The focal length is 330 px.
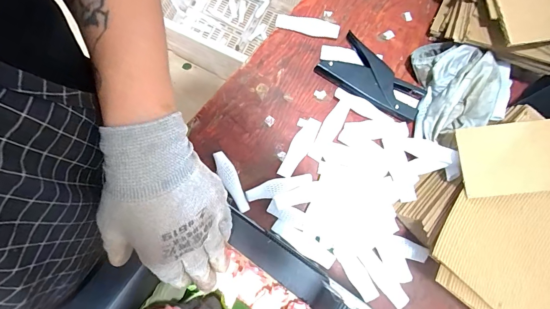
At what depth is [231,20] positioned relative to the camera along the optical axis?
4.467 feet

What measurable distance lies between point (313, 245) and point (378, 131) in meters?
0.179

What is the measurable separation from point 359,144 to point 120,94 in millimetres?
322

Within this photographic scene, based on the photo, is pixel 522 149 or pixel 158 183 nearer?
pixel 158 183

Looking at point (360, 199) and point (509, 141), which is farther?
point (360, 199)

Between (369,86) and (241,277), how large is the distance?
0.303 m

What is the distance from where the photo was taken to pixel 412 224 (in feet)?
1.418

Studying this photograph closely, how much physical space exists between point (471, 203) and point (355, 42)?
263 mm

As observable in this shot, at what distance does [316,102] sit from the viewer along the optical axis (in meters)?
0.479

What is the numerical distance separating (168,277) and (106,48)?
18.5cm

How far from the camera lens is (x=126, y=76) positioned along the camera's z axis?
226mm

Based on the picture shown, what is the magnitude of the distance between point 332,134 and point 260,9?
1121 millimetres

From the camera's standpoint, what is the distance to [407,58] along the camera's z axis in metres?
0.489

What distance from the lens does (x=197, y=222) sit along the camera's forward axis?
0.252 meters

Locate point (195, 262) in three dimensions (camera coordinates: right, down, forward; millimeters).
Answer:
(-67, 92, 280)

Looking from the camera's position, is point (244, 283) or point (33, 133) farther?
point (244, 283)

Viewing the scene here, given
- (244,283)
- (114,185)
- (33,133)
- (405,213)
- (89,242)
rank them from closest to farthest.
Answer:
1. (33,133)
2. (114,185)
3. (89,242)
4. (244,283)
5. (405,213)

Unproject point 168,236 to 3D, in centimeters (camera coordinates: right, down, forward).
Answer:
(-7.8, 6.0, 24.0)

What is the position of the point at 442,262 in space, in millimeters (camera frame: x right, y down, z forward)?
(168, 109, 332)

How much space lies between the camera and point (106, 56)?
22.7 cm

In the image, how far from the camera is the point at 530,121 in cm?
37.6

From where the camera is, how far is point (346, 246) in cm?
43.4

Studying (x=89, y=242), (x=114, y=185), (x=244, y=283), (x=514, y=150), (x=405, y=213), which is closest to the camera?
(x=114, y=185)
